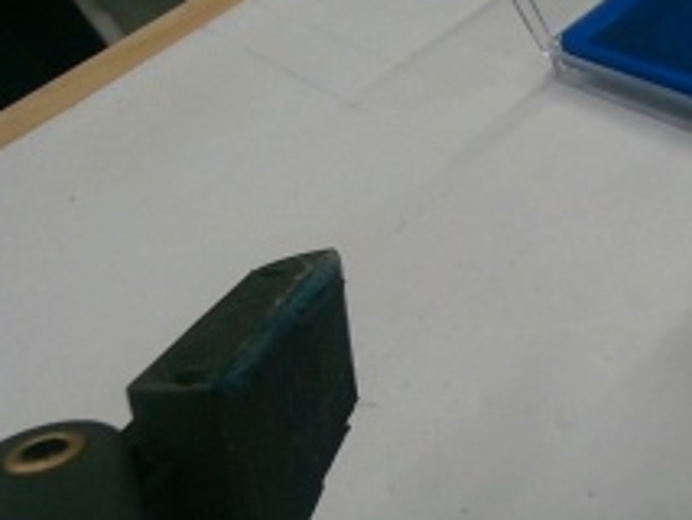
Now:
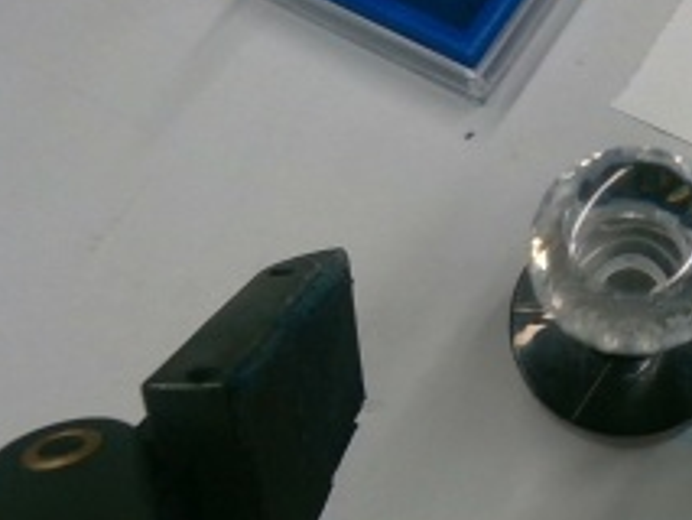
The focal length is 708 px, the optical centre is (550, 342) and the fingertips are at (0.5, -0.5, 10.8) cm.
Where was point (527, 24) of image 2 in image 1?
out of view
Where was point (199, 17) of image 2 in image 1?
[511, 96]
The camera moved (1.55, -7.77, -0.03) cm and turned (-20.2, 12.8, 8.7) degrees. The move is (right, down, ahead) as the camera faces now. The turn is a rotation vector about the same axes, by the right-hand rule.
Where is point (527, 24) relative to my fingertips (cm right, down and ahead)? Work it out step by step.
Match in image 1: out of view, so can't triangulate
Depth ≈ 19.9 cm
Right of the camera = (x - centre x) · depth / focal length = (527 - 550) · 19.9 / 708 = -0.6 cm
Down from the camera = (y - centre y) · depth / focal length = (24 - 342) · 19.9 / 708 = -8.9 cm
Offset = (right, down, depth) - fingertips = (-0.6, -8.9, 19.9) - (0.5, -0.5, 10.8) = (-1.1, -8.4, 9.1) cm
Between the fingers? no
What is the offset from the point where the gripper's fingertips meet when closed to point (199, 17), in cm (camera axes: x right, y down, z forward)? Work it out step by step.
Match in image 1: (511, 96)
Lens distortion: small
With the camera's turn undone = (511, 96) rotated by (20.2, -12.8, -8.7) degrees = (247, -236)
Disparity in y = -236 - 17 = -253 px
Pixels from centre = -236 - 342 = -578 px
Depth = (focal length · move down - pixels from centre · move ahead) / disparity = (708 · (-7.77) - (-578) · (-0.03)) / (-253) = (-5501.16 - 17.34) / (-253) = -5518.5 / (-253) = 21.8 cm
Right of the camera = (x - centre x) · depth / focal length = (199 - 550) · 21.8 / 708 = -10.8 cm
Down from the camera = (y - centre y) · depth / focal length = (17 - 342) · 21.8 / 708 = -10.0 cm
Offset = (right, down, depth) - fingertips = (-10.8, -10.0, 21.8) - (0.5, -0.5, 10.8) = (-11.3, -9.5, 11.0) cm
Between the fingers? no
